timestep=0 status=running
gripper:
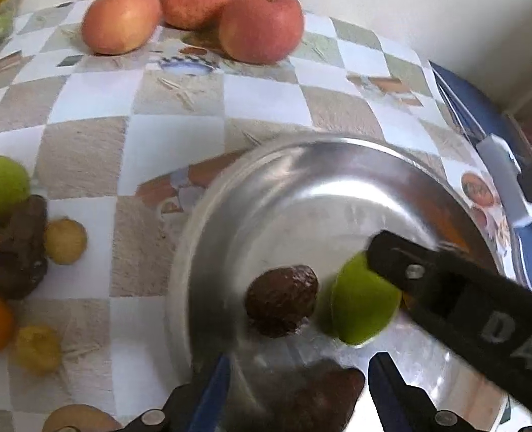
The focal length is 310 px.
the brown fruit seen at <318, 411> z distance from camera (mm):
117
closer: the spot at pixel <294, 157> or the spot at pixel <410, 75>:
spot at pixel <294, 157>
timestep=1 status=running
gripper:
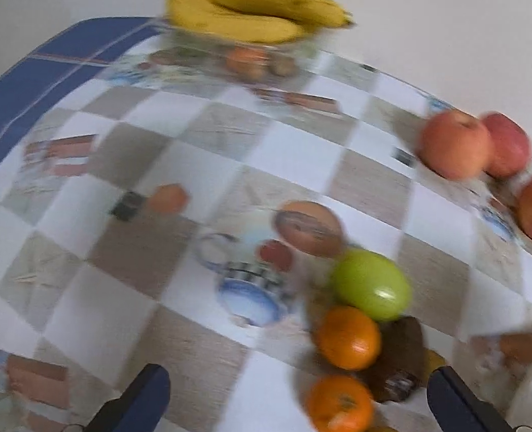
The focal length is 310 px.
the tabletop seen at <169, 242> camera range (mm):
199
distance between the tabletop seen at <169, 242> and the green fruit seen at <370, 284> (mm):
128
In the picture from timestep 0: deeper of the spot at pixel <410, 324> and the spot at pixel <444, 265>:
spot at pixel <410, 324>
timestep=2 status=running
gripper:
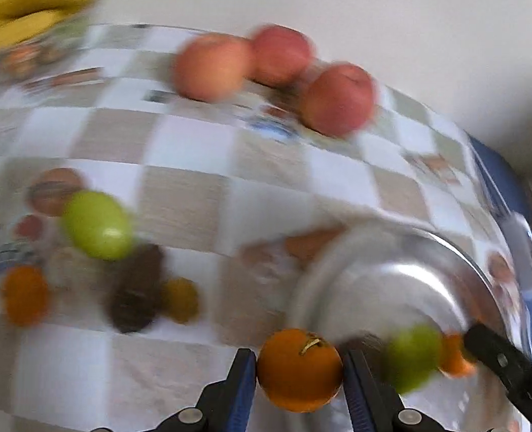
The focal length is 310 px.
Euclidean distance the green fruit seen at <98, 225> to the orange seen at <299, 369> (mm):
131
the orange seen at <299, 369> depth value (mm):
98
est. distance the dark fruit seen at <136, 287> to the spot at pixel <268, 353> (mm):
80
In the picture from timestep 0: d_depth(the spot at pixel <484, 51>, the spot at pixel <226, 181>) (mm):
227
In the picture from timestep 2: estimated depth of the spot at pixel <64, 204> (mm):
188
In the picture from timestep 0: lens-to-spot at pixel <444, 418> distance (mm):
61
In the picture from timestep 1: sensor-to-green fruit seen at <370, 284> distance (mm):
160
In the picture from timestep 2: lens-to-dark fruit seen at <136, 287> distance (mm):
147
